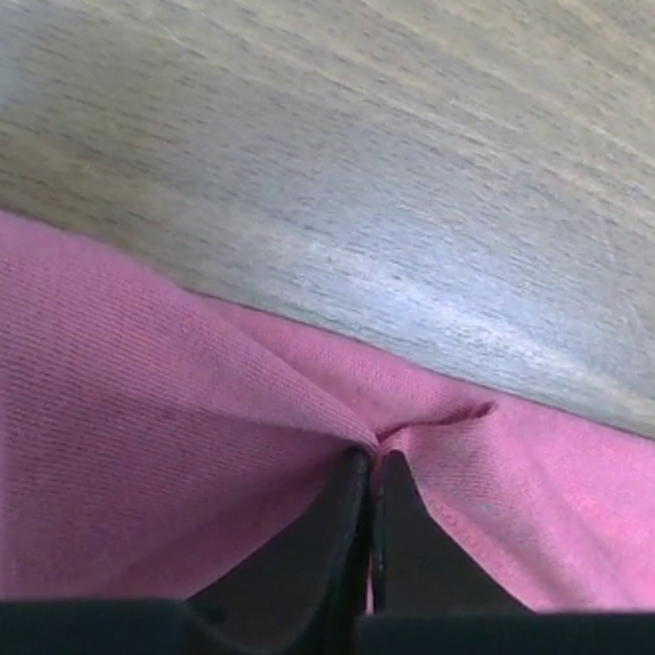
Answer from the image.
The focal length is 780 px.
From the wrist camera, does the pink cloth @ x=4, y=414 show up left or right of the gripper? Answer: left
